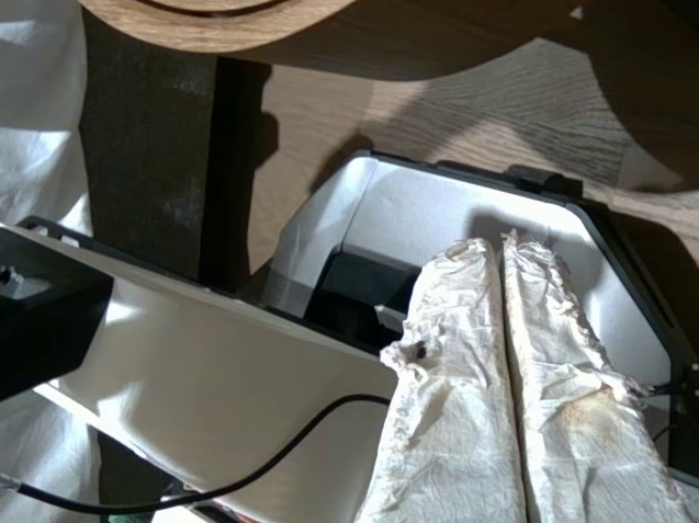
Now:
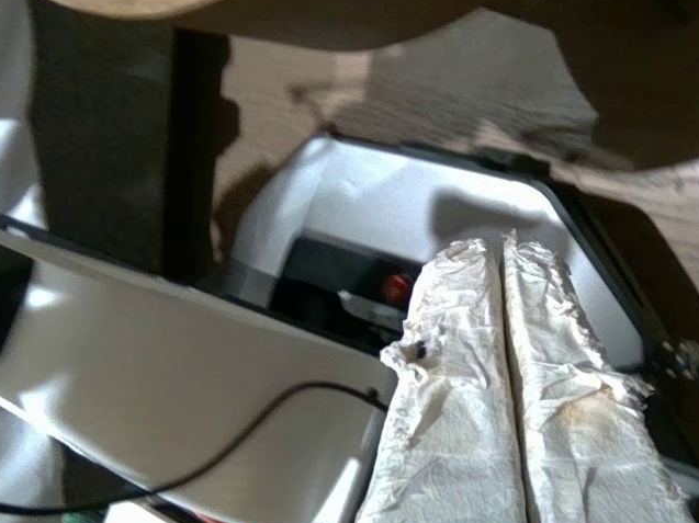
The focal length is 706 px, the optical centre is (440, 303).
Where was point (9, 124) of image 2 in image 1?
[62, 136]
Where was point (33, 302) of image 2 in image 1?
[111, 316]
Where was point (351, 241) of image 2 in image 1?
[388, 257]
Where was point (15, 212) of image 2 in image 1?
[65, 220]
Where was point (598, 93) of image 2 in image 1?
[631, 116]
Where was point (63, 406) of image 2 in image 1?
[133, 413]
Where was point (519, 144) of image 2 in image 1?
[552, 164]
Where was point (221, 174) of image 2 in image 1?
[259, 186]
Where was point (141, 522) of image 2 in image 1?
out of view
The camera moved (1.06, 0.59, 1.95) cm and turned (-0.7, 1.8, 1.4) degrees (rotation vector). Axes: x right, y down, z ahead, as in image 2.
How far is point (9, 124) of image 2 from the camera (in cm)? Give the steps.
Match in image 1: (62, 136)
Lens distortion: too large to triangulate
Estimated depth ≈ 76.5 cm
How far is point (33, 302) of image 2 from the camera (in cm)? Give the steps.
Match in image 1: (111, 316)
Lens distortion: small
Without the rotation = (111, 316) rotated by (0.7, -1.8, -1.4) degrees = (84, 316)
Shift in x = 84 − 33 = 51 px
Pixels from centre = 84 − 440 = -356 px
Depth = (focal length × move right − pixels from centre × move ahead) ÷ shift = (706 × 1.06 − (-356) × 1.95) ÷ 51 = (748.36 − (-694.2)) ÷ 51 = 1442.56 ÷ 51 = 28.3 cm
